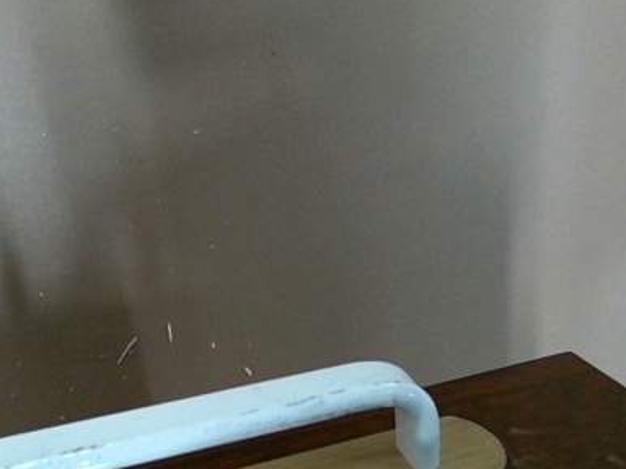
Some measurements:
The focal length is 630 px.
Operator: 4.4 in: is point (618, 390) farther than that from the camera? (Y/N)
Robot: Y
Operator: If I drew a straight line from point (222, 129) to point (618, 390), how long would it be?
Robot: Close to 194 mm.
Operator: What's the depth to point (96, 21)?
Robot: Somewhere near 267 mm.
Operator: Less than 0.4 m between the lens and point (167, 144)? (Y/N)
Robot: Y
